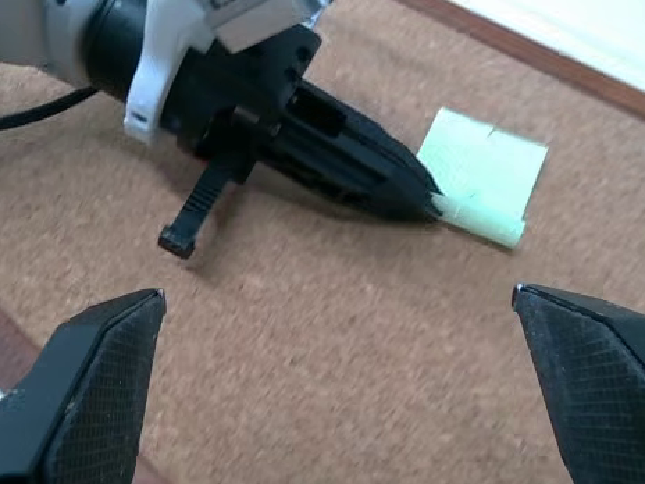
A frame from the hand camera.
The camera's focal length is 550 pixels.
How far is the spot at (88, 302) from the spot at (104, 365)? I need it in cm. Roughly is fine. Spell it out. thirteen centimetres
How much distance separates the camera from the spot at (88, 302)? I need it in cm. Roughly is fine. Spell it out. nineteen centimetres
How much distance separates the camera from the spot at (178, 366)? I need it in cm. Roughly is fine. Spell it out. eighteen centimetres
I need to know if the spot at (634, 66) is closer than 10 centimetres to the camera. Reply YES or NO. NO
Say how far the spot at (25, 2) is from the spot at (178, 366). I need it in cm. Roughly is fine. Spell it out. thirteen centimetres
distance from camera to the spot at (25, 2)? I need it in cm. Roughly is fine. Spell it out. eighteen centimetres
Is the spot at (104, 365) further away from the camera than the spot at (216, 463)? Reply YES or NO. NO
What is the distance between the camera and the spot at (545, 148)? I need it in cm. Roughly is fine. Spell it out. twenty-six centimetres
